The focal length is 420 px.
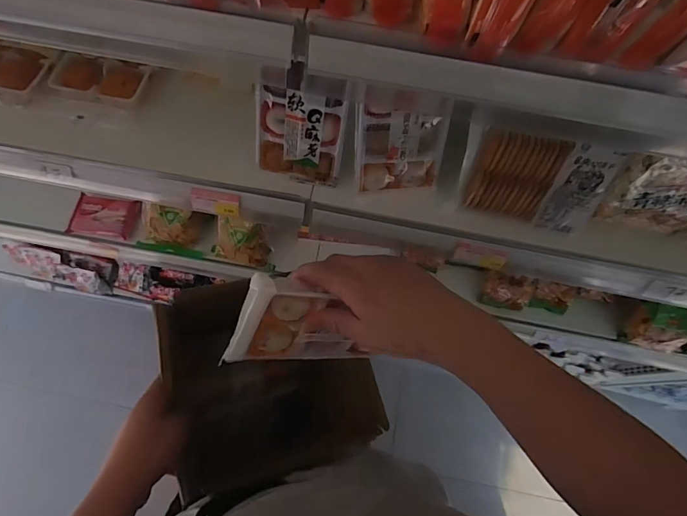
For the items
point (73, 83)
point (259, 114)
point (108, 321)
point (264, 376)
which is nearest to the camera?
point (259, 114)

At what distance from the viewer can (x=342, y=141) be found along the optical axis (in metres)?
0.537

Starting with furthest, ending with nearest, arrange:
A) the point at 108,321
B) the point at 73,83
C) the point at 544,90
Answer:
the point at 108,321 → the point at 73,83 → the point at 544,90

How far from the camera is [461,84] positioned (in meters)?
0.478

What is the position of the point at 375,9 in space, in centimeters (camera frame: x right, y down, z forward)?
(2.3, -17.8, 28.9)

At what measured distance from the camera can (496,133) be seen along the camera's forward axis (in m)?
0.504

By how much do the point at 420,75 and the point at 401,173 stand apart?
13.5 cm

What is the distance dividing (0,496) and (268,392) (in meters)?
1.350

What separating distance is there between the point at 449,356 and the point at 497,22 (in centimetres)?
27.0

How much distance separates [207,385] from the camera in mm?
657

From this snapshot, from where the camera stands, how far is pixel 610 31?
0.266 metres

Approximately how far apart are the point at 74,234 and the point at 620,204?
3.496 feet

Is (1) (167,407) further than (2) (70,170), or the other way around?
(2) (70,170)

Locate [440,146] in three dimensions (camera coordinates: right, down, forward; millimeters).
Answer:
(126, -147, 541)

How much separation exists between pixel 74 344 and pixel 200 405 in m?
1.264

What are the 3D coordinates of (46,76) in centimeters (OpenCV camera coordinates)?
(-44.0, -26.9, 59.0)

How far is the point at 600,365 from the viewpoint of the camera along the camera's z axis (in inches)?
53.27

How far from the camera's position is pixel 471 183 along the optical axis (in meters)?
0.550

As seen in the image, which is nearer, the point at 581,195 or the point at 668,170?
the point at 668,170

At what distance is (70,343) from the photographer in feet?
5.264

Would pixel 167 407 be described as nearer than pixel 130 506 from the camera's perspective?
No

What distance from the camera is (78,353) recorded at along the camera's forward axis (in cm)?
161.0

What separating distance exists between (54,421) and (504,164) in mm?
1762
